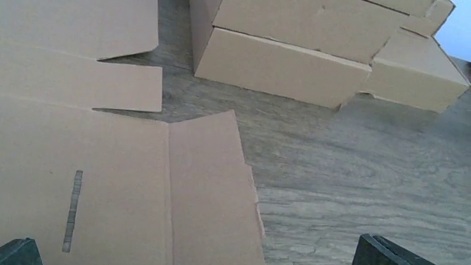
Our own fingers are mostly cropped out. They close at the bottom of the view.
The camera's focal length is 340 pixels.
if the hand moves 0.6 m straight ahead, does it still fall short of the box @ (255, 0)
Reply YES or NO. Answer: NO
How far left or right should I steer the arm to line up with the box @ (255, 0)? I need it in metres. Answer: 0.051 m right
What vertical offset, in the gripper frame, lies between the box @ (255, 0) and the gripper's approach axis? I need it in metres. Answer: 0.052 m up
